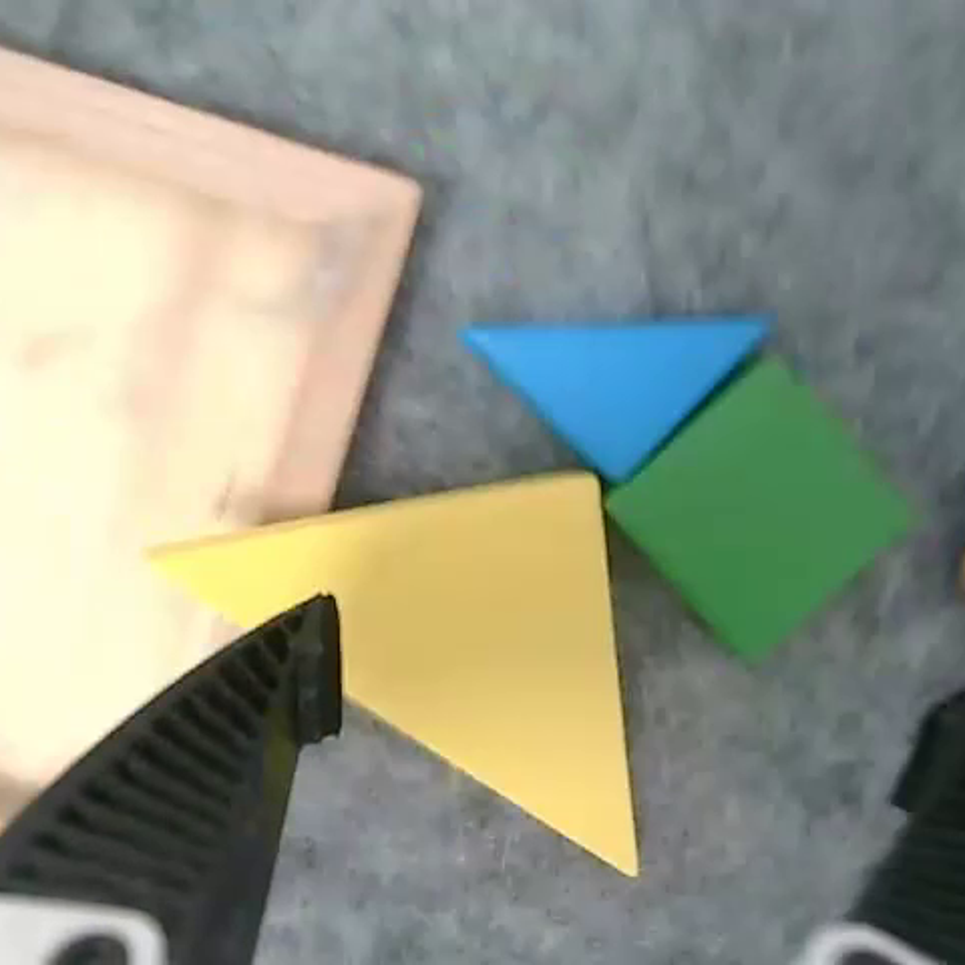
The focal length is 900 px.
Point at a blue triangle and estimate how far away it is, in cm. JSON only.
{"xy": [624, 370], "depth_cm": 14.1}
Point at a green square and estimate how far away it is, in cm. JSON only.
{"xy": [754, 505], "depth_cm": 14.3}
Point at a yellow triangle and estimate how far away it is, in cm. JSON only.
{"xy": [493, 626], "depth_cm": 14.3}
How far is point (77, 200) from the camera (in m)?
0.143
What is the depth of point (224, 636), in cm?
15.0
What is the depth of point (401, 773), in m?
0.154
